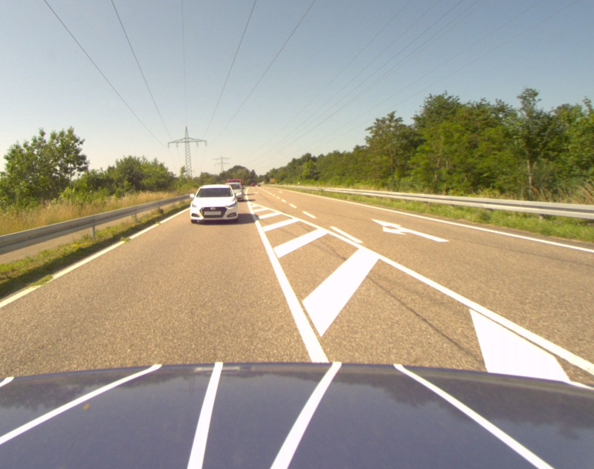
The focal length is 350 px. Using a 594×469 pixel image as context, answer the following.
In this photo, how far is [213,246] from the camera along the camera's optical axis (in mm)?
8907

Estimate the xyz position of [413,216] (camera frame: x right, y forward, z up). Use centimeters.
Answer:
(454, 1591, 86)

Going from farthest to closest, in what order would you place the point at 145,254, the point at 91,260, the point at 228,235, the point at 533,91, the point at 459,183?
the point at 459,183, the point at 533,91, the point at 228,235, the point at 145,254, the point at 91,260

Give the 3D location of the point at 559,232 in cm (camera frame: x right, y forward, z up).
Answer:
(589, 982, 16)

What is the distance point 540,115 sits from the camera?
62.9ft

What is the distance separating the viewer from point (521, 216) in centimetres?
1121

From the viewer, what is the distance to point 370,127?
135 feet

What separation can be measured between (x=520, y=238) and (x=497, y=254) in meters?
2.35

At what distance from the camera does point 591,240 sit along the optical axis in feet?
29.8

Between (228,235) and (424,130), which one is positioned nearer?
(228,235)

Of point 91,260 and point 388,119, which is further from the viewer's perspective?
point 388,119

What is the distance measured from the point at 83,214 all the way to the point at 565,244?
53.2 ft

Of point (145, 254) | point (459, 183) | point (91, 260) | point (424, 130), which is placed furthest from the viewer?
point (424, 130)

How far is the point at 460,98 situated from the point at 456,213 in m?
31.3

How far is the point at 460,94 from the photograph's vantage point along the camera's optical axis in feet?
145

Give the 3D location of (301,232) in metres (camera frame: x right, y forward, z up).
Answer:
(0.00, 11.38, 0.07)

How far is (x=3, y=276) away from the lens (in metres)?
5.65

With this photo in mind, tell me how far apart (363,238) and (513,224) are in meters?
4.14

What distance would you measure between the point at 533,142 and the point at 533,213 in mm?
11308

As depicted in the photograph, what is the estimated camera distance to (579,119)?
61.3 ft

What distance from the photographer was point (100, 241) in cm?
926

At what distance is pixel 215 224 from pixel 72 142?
73.1 ft

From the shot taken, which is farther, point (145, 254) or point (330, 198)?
point (330, 198)
